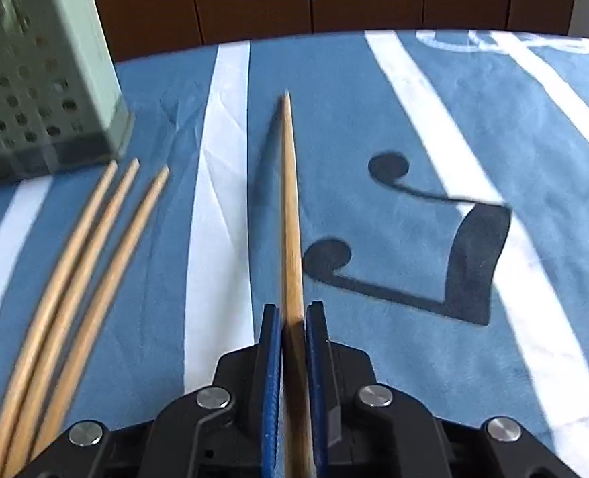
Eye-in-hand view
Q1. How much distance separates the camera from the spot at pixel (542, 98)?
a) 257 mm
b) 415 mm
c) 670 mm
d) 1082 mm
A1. a

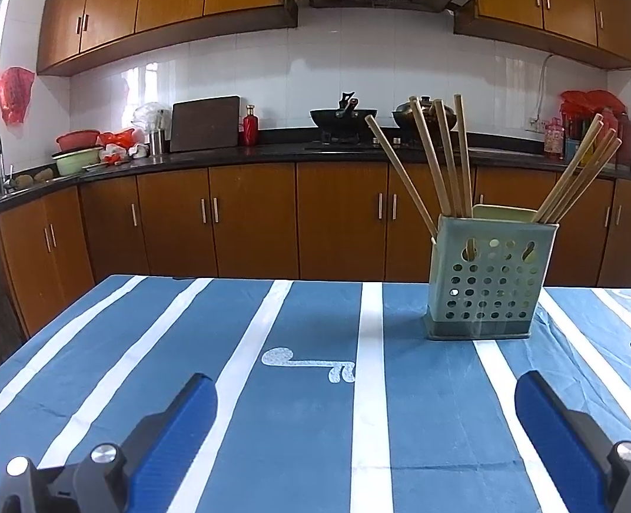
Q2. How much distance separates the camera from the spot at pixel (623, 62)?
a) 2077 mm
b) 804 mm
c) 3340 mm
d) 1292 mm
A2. d

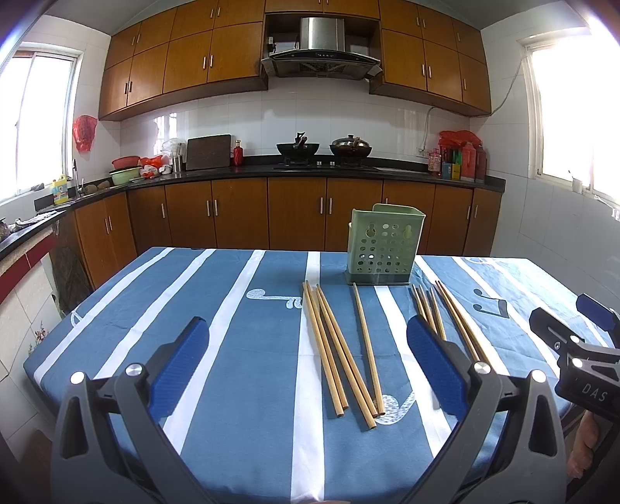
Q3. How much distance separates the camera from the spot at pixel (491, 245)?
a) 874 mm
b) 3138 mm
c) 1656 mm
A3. c

